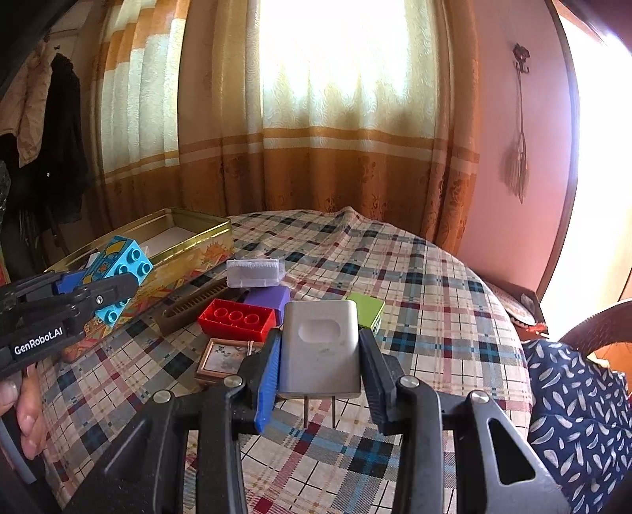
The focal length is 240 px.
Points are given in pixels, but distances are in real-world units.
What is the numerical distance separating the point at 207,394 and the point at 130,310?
0.689 ft

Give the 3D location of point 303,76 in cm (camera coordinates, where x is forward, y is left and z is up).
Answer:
(55.1, 4.7, 58.3)

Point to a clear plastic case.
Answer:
(256,273)

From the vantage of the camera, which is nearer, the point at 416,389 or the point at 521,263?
the point at 416,389

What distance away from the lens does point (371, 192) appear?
643mm

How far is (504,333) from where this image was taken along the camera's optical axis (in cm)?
18.0

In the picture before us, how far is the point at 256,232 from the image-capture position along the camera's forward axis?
408 mm

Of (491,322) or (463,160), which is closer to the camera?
(491,322)

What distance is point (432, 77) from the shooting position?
41.7cm

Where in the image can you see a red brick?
(236, 318)

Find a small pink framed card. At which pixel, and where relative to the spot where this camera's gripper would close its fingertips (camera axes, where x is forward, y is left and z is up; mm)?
[221, 360], offset (31, 72, -28)

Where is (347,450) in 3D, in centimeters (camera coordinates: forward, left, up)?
(11.5, -1.7, -10.5)

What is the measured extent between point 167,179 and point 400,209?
91.0cm

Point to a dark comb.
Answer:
(198,307)

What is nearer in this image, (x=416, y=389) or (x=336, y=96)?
(x=416, y=389)

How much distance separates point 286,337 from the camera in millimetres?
108

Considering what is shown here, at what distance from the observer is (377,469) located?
0.100 metres

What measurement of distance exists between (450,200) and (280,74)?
24.00 inches

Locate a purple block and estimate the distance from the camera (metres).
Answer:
[269,299], 0.222 metres

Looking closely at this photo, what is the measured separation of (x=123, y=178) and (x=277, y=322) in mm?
1338

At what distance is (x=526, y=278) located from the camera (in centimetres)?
69.3

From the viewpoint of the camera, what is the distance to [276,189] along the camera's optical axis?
2.386 feet

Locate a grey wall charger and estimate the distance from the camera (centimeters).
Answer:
[321, 348], 10.4 centimeters
